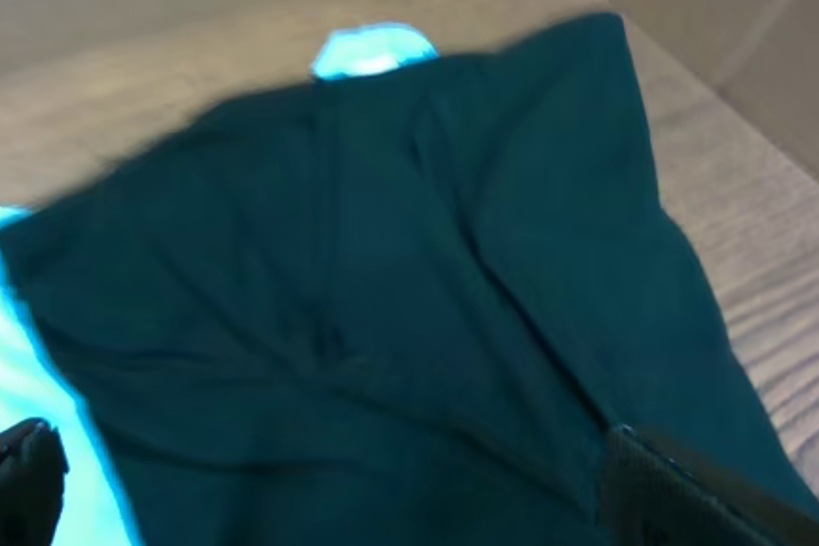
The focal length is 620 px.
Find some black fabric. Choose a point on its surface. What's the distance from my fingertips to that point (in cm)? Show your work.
Where the fingertips would meet: pixel (328, 454), depth ≈ 9.5 cm
Black fabric: pixel (366, 296), depth ≈ 23.0 cm
Ahead = object depth − fingertip depth = 23.0 − 9.5 = 13.5 cm
Right of the fingertips ≈ 1.4 cm
Down from the fingertips ≈ -0.9 cm
Distance = √(ahead² + right² + down²) = √(13.5² + 1.4² + (-0.9)²) = 13.6 cm
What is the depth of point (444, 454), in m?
0.20
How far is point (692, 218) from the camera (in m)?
0.27
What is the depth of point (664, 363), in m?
0.22
